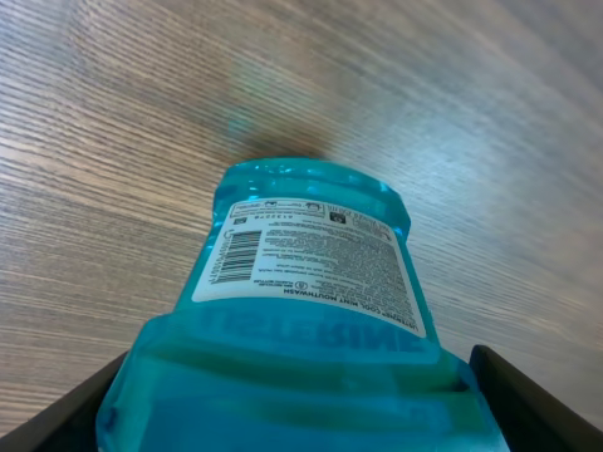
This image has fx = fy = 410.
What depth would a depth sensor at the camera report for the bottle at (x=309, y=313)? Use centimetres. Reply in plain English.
Around 8cm.

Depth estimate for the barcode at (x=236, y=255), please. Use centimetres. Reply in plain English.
I'd say 10cm.

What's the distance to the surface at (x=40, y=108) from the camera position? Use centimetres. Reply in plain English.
The depth is 16cm.

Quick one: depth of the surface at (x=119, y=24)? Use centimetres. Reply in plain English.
About 15cm.

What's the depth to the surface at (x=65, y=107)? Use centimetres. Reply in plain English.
Somewhere near 16cm.

